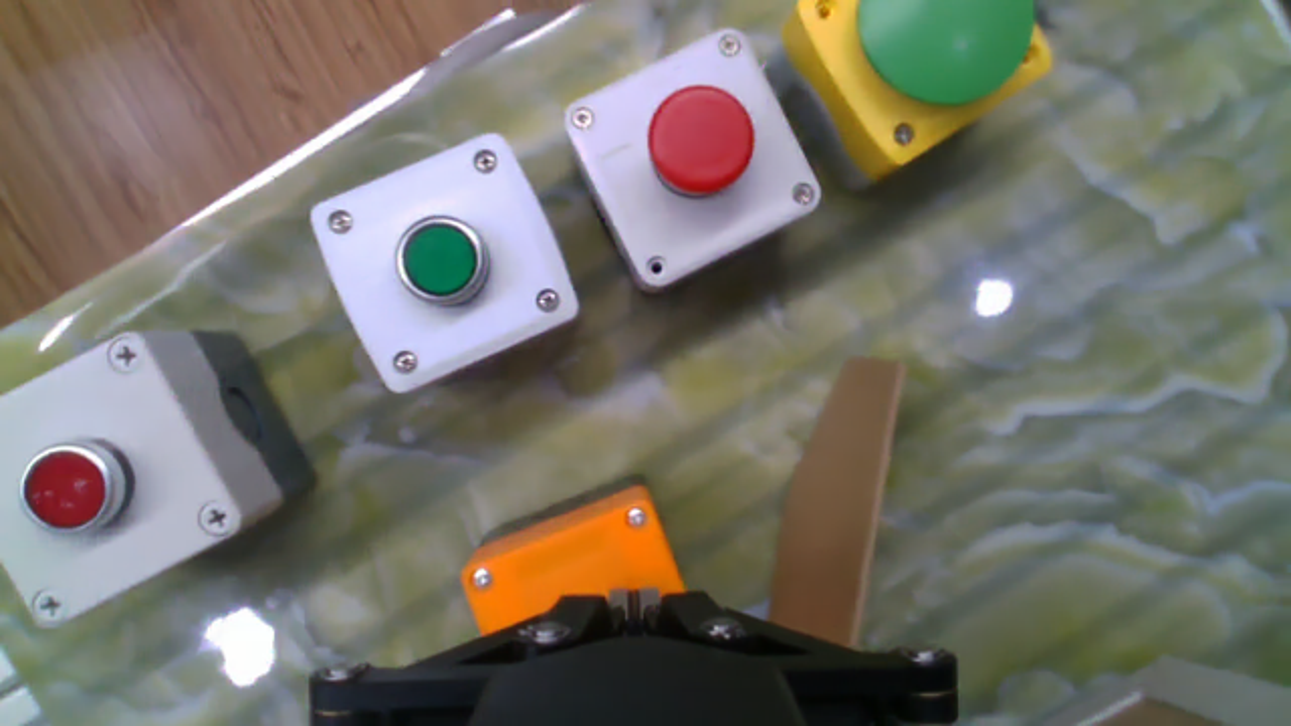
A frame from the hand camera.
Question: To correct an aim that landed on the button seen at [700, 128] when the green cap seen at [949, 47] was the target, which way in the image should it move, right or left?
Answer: right

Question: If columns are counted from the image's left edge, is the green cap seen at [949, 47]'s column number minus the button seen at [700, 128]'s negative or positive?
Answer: positive

